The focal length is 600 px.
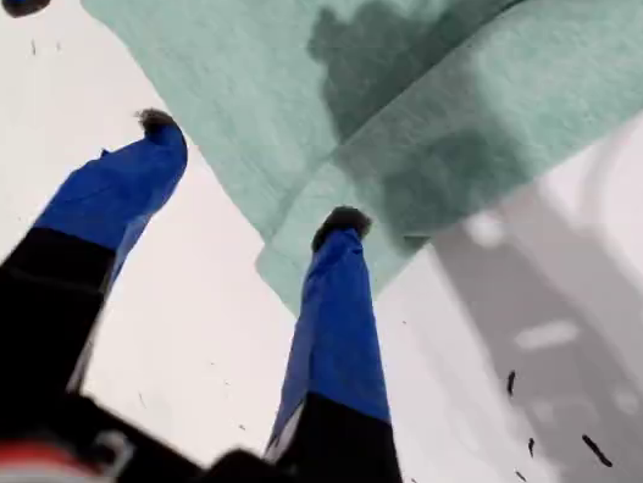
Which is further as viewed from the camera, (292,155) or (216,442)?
(216,442)

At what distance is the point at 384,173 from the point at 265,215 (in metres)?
0.07

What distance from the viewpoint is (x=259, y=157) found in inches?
10.34

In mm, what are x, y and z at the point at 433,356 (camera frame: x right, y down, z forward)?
(48, 50, 257)

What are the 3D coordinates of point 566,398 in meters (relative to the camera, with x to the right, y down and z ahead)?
(0.096, 0.061, 0.234)

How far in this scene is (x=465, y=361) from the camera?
0.25 meters

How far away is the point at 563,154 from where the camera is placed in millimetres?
198

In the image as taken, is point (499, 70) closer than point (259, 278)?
Yes

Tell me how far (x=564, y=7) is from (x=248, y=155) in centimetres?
13.7

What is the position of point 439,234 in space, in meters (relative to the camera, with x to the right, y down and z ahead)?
(0.046, -0.003, 0.235)

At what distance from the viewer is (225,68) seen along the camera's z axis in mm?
255

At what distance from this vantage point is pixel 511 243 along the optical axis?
0.22 metres

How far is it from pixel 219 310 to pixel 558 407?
6.67 inches

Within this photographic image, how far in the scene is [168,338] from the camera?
344 mm

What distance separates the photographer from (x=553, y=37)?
7.21 inches

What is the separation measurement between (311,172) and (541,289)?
0.333 ft

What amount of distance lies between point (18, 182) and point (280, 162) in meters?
0.19

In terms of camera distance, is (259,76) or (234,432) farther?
(234,432)

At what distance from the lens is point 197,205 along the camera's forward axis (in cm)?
29.4

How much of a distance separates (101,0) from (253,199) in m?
0.11

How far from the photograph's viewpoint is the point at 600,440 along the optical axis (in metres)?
0.23
